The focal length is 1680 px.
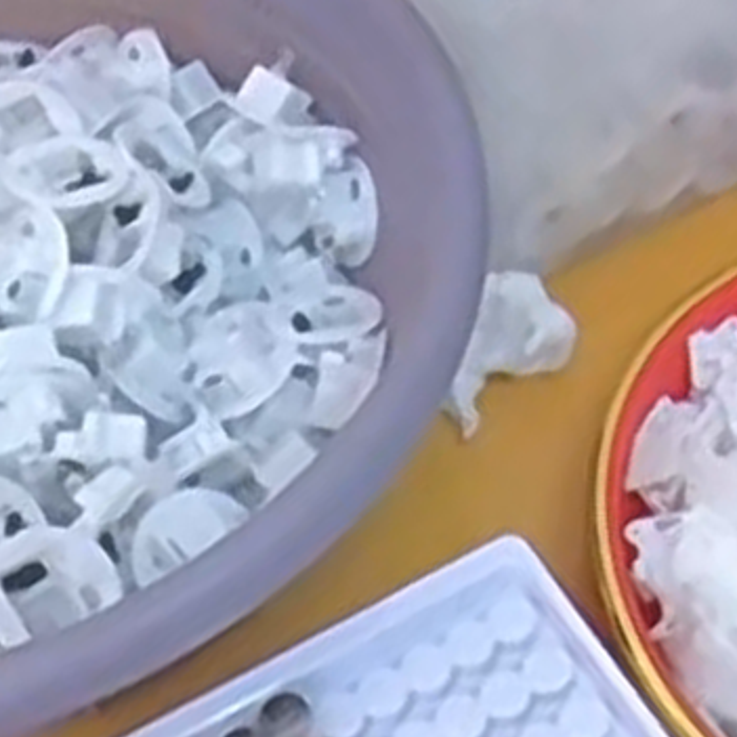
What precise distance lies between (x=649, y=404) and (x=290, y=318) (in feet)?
0.358

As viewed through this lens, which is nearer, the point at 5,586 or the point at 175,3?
the point at 5,586

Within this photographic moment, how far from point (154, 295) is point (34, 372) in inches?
1.58

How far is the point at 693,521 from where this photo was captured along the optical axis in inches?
18.05

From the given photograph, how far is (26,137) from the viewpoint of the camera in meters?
0.476

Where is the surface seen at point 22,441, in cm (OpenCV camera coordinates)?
(-8.6, 1.8, 43.5)

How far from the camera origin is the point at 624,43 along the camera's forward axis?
1.703ft

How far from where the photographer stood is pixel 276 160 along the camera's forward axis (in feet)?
1.601

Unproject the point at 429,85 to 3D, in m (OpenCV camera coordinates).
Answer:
(0.016, -0.077, 0.454)

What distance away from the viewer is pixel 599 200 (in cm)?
54.0

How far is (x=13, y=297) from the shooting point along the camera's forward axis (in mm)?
447

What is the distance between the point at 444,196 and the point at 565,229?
4.36 inches

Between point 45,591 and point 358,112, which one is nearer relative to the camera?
point 45,591

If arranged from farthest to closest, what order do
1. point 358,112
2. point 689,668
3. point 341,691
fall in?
point 358,112, point 689,668, point 341,691

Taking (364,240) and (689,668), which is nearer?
(689,668)

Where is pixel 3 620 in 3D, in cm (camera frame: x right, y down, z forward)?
(-8.2, 5.6, 40.0)

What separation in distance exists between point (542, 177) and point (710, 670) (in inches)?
6.65

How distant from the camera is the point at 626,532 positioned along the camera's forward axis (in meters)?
0.466

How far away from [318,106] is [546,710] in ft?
0.676

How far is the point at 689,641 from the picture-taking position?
0.442 m

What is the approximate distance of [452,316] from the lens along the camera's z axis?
405 mm

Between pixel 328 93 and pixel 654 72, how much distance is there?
108mm

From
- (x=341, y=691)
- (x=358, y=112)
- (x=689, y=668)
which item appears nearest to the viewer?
(x=341, y=691)
